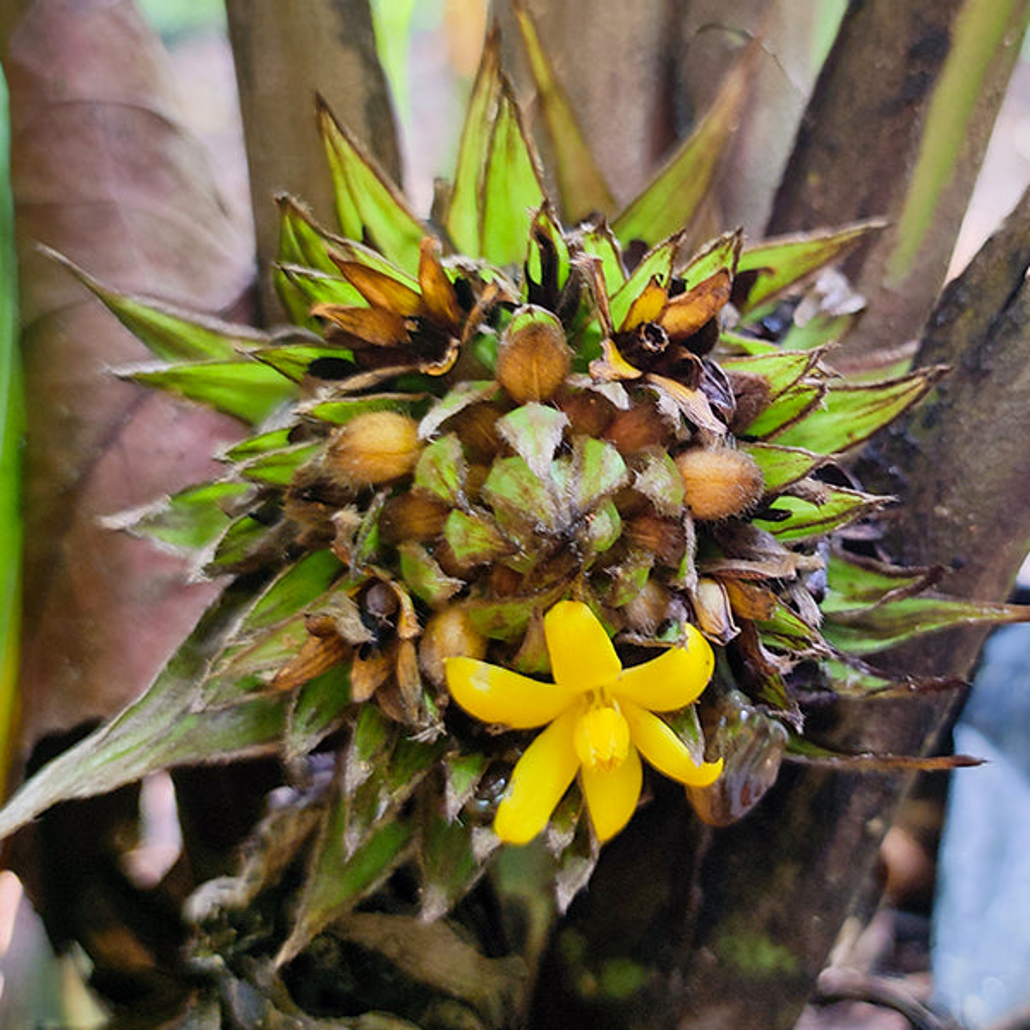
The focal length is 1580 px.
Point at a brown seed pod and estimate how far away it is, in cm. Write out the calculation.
Pixel: (373, 448)
Edge pixels: (325, 464), (418, 435)
Apparent size = sqrt((418 - 325)^2 + (464 - 435)^2) = 97 px
True size ≈ 1.0 cm
Depth = focal length * true size / apparent size = 1580 * 1.0 / 97 = 16.3 cm
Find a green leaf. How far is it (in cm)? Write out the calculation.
Pixel: (474, 151)
Edge pixels: (459, 253), (493, 28)
Apparent size = sqrt((493 - 459)^2 + (253 - 28)^2) = 228 px
True size ≈ 2.8 cm
Depth = focal length * true size / apparent size = 1580 * 2.8 / 228 = 19.4 cm
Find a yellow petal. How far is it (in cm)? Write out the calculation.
Pixel: (503, 694)
Edge pixels: (447, 677), (565, 709)
Apparent size = sqrt((565 - 447)^2 + (709 - 677)^2) = 122 px
True size ≈ 1.2 cm
Depth = focal length * true size / apparent size = 1580 * 1.2 / 122 = 15.5 cm
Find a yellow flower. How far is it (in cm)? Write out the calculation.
Pixel: (587, 721)
Edge pixels: (471, 714), (704, 687)
Apparent size = sqrt((704 - 471)^2 + (714 - 687)^2) = 235 px
True size ≈ 2.4 cm
Depth = focal length * true size / apparent size = 1580 * 2.4 / 235 = 16.1 cm
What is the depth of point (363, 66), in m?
0.22
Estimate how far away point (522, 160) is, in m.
0.19
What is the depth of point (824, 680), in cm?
18.8
